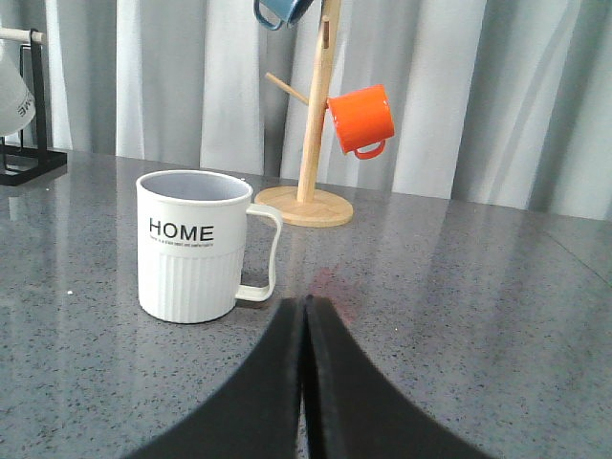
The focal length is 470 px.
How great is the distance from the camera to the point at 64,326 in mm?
328

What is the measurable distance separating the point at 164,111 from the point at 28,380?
1.830ft

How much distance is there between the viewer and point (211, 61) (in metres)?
0.728

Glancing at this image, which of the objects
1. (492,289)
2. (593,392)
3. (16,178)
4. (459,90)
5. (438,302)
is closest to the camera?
(593,392)

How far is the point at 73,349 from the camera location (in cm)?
30.7

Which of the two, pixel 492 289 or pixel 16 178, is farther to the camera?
pixel 16 178

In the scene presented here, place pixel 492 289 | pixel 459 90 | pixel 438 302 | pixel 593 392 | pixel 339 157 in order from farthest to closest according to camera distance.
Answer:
1. pixel 339 157
2. pixel 459 90
3. pixel 492 289
4. pixel 438 302
5. pixel 593 392

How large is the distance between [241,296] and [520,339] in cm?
22.7

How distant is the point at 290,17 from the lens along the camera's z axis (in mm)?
538

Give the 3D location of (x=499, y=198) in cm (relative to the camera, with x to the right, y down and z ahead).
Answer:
(31.7, -3.2, 76.2)

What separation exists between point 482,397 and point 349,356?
26.6cm

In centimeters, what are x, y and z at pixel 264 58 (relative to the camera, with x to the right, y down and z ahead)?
(-5.9, -24.5, 72.6)

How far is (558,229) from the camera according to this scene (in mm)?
678

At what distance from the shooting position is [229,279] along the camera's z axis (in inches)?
13.79

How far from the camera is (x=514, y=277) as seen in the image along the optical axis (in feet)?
1.638

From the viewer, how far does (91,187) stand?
60.3cm

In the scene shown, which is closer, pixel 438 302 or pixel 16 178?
pixel 438 302

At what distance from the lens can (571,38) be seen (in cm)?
67.0

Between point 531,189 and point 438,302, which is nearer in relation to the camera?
point 438,302

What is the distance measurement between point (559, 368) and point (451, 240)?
0.813 feet

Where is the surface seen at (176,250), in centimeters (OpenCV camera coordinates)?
(-8.6, 2.2, 32.1)

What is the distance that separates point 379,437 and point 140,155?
768mm

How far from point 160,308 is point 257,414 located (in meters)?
0.294
